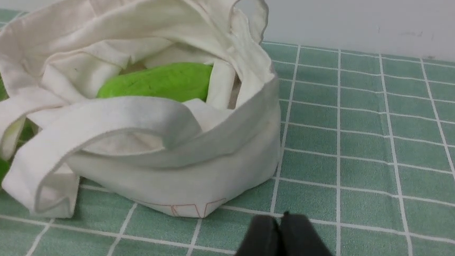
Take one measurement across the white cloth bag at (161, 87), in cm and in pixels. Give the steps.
Actual size ≈ 18.9 cm
Edges: (5, 87), (278, 87)
Size in pixels = 278 − 5 = 273 px
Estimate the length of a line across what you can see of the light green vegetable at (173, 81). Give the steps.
Actual size ≈ 8.5 cm
Edges: (111, 78), (208, 83)
Size in pixels = √((208 − 111)² + (83 − 78)²) = 97 px
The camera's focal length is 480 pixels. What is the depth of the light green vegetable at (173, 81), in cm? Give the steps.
Depth = focal length × actual size / size in pixels = 480 × 8.5 / 97 = 42.1 cm
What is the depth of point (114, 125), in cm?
24.7
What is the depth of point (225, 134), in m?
0.308
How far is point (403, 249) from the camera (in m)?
0.351
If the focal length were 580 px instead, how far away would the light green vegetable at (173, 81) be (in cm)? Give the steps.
Depth = focal length × actual size / size in pixels = 580 × 8.5 / 97 = 50.8 cm
